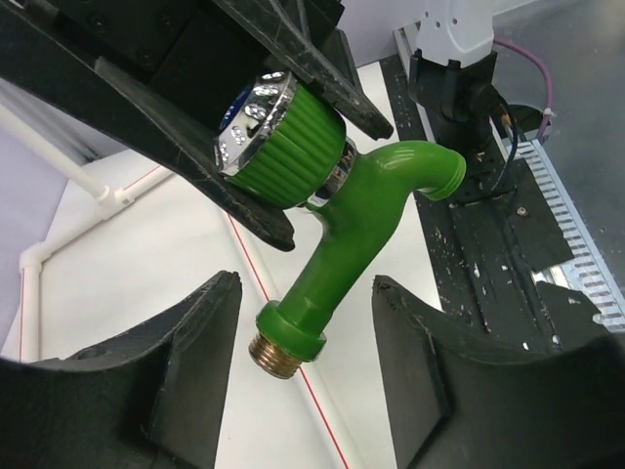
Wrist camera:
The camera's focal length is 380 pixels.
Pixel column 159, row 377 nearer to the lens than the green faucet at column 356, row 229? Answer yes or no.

Yes

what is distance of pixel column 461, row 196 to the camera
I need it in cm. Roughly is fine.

Around 47 cm.

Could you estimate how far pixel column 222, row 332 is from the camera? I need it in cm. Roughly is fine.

Maybe 12 cm.

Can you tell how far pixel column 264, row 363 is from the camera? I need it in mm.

The camera is 134 mm from pixel column 264, row 363.

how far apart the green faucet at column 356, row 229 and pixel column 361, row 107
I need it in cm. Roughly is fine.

4 cm

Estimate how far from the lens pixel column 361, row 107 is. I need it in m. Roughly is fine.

Approximately 0.11 m.

